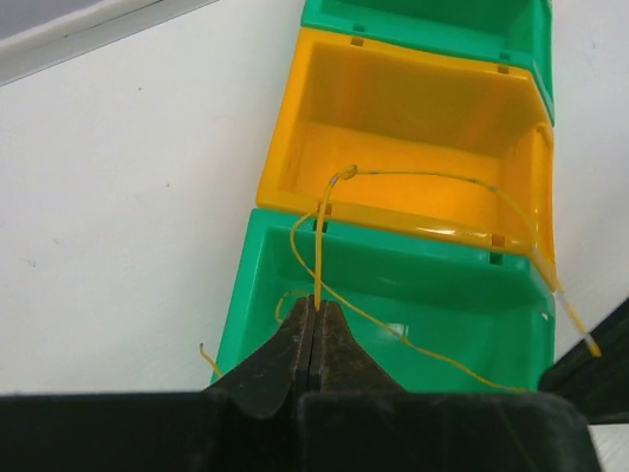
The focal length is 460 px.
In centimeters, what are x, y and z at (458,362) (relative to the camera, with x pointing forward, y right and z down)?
(27.8, 8.9, 7.8)

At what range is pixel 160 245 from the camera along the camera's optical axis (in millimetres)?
301

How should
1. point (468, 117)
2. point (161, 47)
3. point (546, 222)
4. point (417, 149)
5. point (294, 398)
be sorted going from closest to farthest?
point (294, 398) → point (546, 222) → point (468, 117) → point (417, 149) → point (161, 47)

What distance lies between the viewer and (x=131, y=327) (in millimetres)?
281

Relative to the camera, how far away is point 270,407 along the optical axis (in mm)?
65

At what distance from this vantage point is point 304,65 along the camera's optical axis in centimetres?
26.5

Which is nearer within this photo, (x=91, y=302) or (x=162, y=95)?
(x=91, y=302)

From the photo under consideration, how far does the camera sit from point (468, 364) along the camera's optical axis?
0.910ft

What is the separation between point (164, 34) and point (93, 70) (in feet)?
0.20

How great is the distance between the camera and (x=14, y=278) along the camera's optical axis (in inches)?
11.37

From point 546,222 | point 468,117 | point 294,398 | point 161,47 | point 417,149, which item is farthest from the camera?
point 161,47

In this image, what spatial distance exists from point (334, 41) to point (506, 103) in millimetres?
113

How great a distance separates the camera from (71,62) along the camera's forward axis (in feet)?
1.16

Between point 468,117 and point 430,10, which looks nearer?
point 468,117

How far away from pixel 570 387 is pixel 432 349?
5.70 inches

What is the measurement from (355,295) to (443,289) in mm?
58

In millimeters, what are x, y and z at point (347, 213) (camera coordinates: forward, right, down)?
(229, 16, -11)

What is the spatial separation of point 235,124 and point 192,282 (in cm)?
12.0

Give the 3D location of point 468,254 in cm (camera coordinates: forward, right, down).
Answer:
(22.4, 7.6, 0.9)

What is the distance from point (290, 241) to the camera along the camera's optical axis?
23.3 centimetres

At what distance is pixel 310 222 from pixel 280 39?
0.682 feet

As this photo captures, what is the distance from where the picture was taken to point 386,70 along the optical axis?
11.06 inches

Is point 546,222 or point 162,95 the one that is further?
point 162,95
